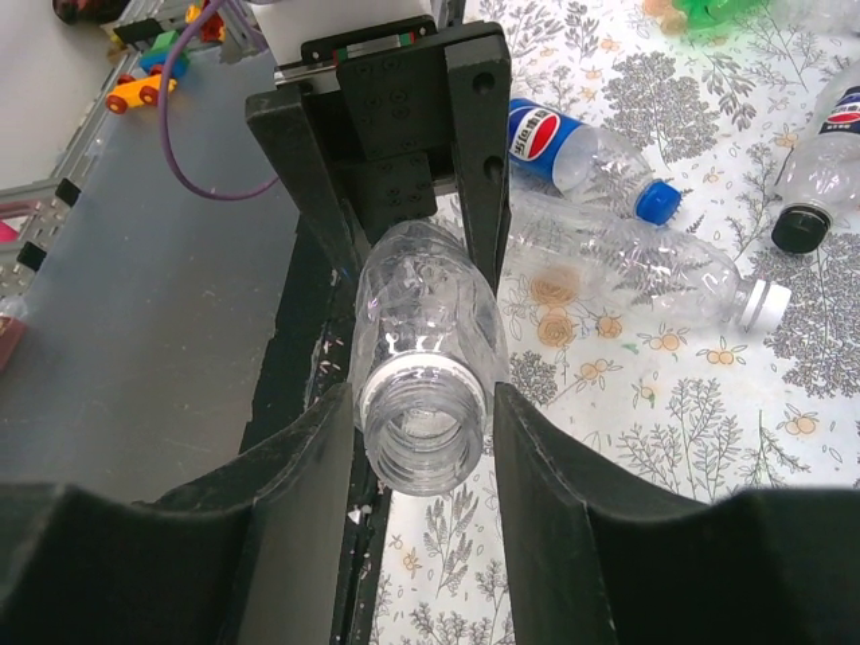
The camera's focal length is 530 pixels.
the blue cap at (659,202) est. width	3 cm.
farthest of the white cap at (766,308) and the blue cap at (659,202)	The blue cap.
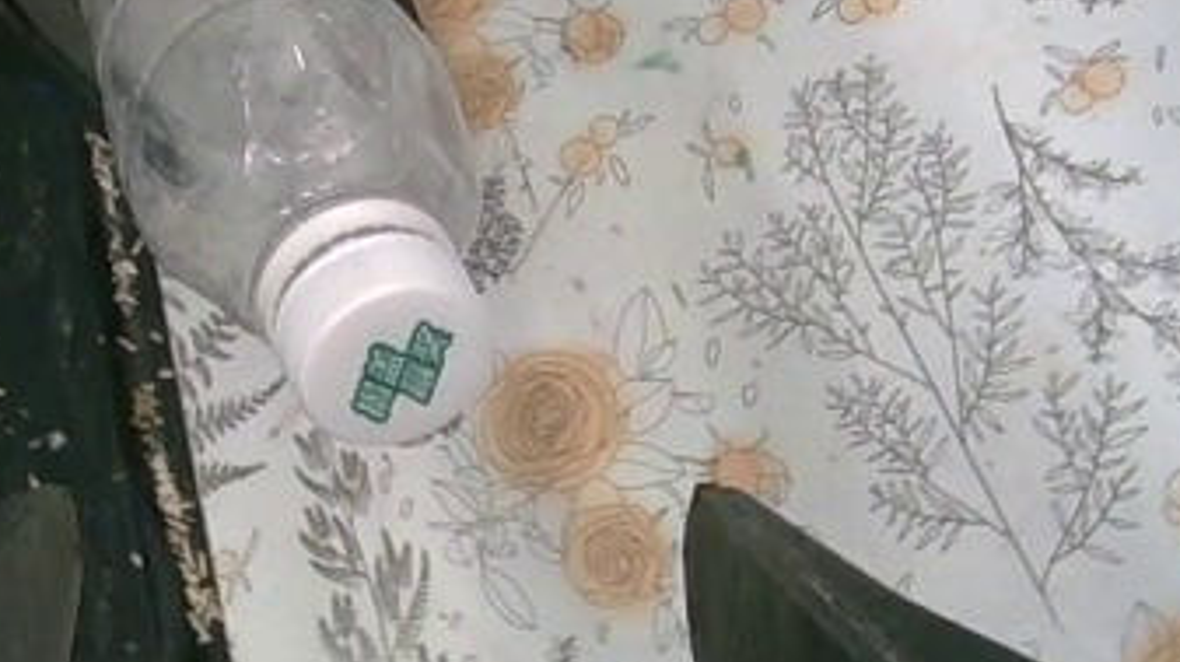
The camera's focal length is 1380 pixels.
the white cap at (372,309) est. width	3 cm.
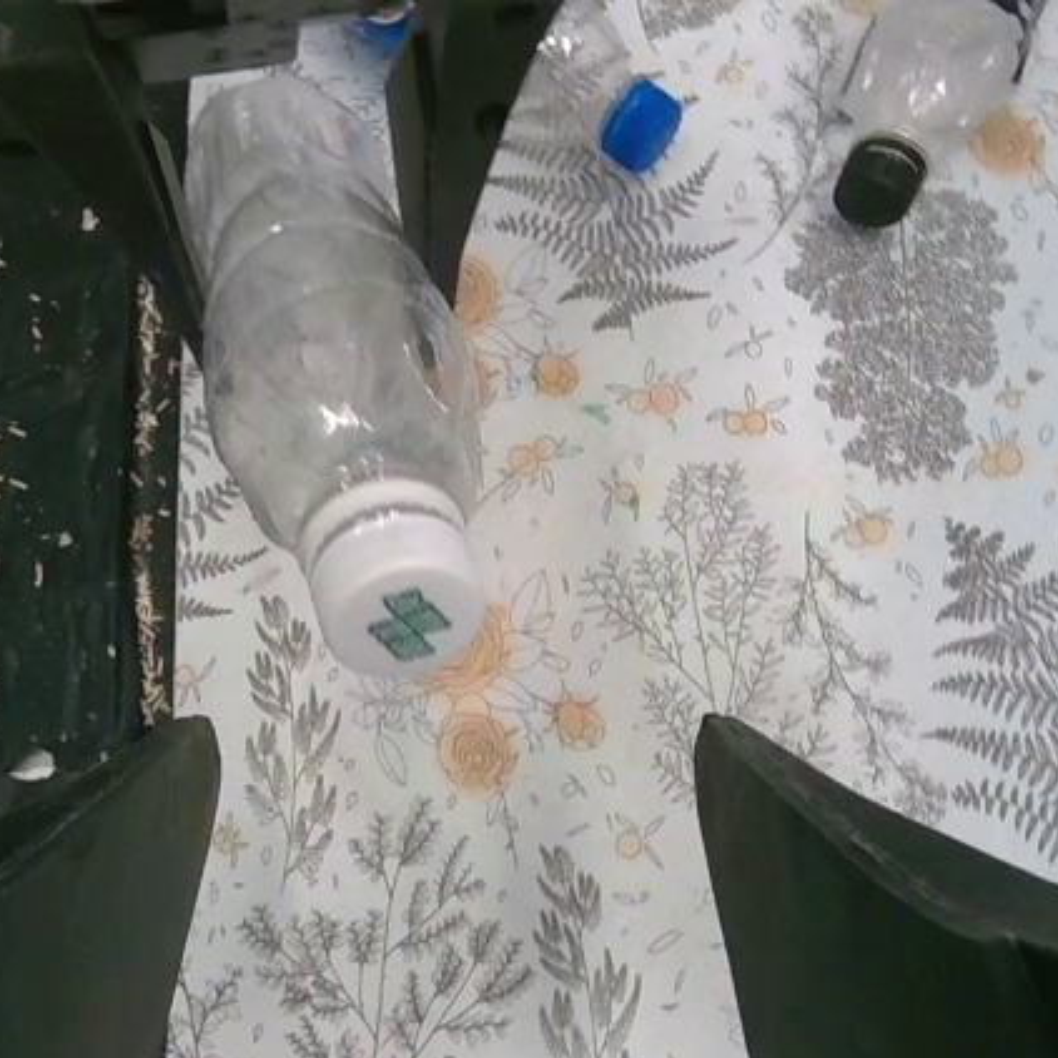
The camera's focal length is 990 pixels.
the bottle cap at (883,169) est. width	3 cm.
